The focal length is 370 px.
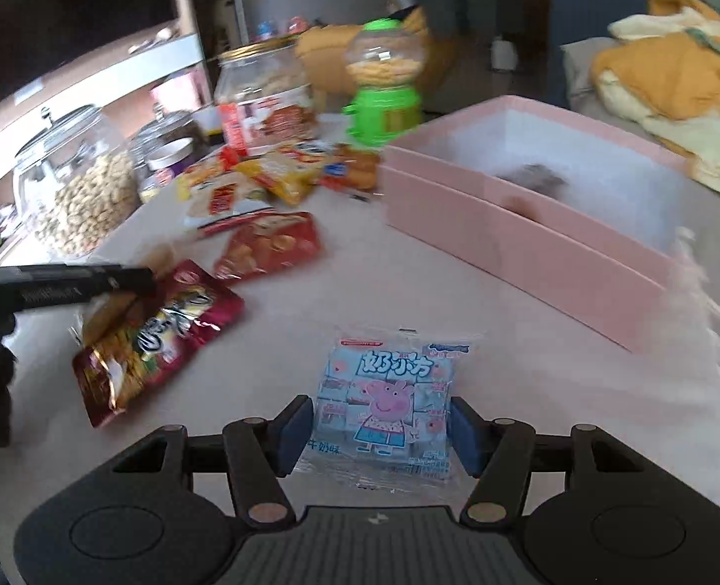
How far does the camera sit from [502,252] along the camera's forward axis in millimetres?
215

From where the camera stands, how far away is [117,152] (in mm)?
606

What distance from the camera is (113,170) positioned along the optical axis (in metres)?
0.595

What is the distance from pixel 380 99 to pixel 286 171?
5.73 inches

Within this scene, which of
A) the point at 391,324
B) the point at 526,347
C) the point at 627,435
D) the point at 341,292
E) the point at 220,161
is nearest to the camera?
the point at 627,435

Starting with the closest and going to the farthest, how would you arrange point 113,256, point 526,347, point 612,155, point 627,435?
point 627,435 → point 526,347 → point 612,155 → point 113,256

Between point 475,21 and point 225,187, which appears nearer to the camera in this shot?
point 225,187

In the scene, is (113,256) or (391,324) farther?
(113,256)

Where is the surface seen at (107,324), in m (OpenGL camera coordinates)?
(-0.174, -0.019, -0.212)

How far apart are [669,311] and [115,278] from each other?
360mm

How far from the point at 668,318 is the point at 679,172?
0.163 meters

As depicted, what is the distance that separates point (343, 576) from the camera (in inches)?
1.56

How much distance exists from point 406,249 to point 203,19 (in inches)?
100.05

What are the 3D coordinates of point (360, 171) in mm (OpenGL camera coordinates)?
(0, 105, -309)

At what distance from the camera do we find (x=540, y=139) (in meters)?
0.329

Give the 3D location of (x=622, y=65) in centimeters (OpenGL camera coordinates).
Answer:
(64.6, 59.2, -63.1)

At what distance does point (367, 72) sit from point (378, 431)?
0.367 m

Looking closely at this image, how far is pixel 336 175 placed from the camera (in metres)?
0.301

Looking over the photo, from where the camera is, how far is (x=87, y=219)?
1.747ft

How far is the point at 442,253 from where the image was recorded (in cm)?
25.2

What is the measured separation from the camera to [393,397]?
0.132m

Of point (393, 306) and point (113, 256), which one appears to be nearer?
point (393, 306)

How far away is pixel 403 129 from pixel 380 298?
0.255 meters
